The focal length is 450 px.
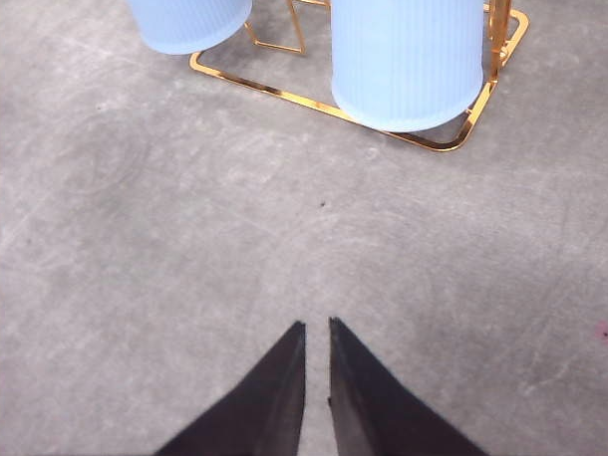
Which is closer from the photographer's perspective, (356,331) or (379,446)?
(379,446)

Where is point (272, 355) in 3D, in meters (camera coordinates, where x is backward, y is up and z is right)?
(-0.102, -0.029, -0.007)

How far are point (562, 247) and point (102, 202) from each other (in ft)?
0.941

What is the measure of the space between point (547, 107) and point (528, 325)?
0.449 feet

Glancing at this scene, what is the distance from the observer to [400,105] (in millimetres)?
221

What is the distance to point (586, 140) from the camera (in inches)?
9.89

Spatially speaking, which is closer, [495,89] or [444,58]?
[444,58]

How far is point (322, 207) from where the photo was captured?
0.891 ft

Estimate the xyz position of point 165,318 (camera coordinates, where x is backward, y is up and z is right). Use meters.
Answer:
(-0.261, -0.052, -0.079)

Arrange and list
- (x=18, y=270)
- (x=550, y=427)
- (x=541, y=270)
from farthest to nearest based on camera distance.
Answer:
(x=18, y=270) → (x=541, y=270) → (x=550, y=427)

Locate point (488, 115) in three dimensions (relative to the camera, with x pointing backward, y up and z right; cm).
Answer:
(-27.5, 6.9, 11.3)

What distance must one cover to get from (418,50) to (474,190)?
0.090m

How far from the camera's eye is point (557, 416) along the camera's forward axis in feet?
0.632

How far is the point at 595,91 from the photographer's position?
0.871ft

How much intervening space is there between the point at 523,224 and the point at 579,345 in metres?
0.066

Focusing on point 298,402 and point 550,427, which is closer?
point 298,402

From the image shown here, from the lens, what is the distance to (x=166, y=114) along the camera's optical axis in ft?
1.132

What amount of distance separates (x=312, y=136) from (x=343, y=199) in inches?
2.20

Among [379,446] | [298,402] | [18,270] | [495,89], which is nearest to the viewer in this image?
[379,446]

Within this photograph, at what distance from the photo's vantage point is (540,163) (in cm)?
25.1

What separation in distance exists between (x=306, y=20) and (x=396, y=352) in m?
0.269

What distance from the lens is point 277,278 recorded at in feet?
0.840

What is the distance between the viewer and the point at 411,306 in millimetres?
230
